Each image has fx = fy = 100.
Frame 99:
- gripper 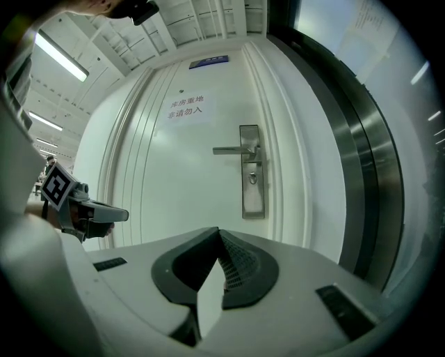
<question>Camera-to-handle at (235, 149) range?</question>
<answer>I'd say 12.0 inches.</answer>
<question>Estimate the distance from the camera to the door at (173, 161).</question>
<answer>The door at (173, 161) sits about 16.1 inches away.</answer>
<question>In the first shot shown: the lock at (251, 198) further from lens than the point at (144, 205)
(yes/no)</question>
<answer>No</answer>
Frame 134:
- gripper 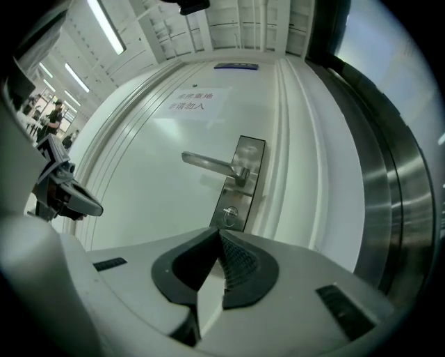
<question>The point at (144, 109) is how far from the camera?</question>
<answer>The camera is 17.3 inches from the point at (144, 109).</answer>
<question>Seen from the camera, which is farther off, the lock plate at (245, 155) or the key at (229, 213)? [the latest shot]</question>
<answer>Farther: the lock plate</answer>
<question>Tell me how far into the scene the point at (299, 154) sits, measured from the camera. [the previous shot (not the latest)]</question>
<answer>Looks like 11.2 inches.</answer>
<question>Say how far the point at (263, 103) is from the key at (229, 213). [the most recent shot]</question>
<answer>Estimated: 15.9 inches.</answer>
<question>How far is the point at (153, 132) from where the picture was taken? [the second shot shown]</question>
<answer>13.7 inches, roughly.</answer>
